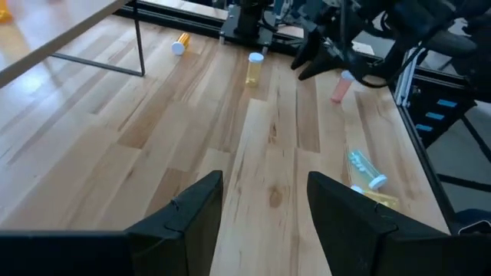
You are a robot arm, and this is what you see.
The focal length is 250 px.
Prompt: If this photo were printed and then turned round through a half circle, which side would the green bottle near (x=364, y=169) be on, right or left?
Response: left

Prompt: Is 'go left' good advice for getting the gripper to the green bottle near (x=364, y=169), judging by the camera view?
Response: no

